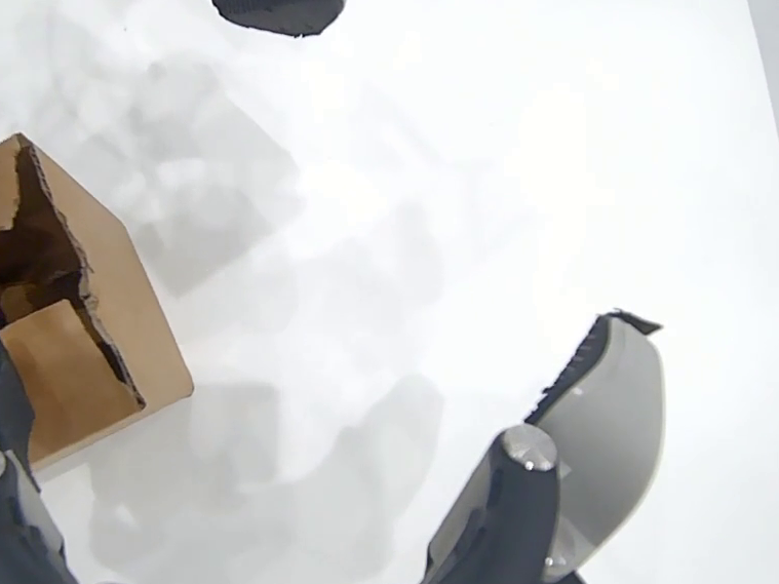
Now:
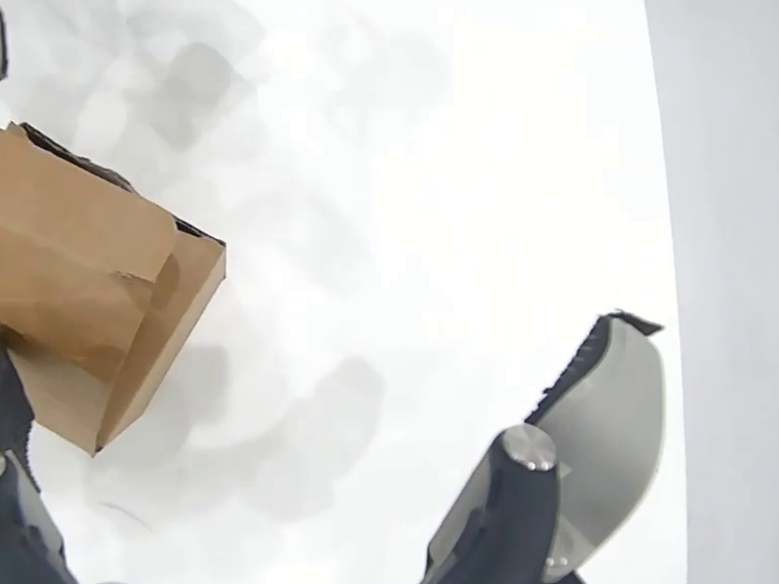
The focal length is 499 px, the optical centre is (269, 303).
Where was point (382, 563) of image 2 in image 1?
out of view
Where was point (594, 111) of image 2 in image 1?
[707, 186]
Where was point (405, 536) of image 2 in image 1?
out of view
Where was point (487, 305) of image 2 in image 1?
hidden
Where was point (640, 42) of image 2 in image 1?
[759, 106]
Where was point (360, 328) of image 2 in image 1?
[414, 447]
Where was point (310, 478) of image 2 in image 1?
out of view
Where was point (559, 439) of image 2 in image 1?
on the gripper
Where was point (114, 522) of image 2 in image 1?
out of view
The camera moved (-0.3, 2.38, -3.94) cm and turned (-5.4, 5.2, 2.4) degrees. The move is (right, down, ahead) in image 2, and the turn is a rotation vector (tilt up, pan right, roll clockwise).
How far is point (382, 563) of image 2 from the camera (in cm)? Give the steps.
Match in image 1: out of view, so can't triangulate
Depth ≈ 24.1 cm
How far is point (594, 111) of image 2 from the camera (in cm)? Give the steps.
Match in image 1: (707, 186)
Lens distortion: too large to triangulate
Depth ≈ 25.9 cm
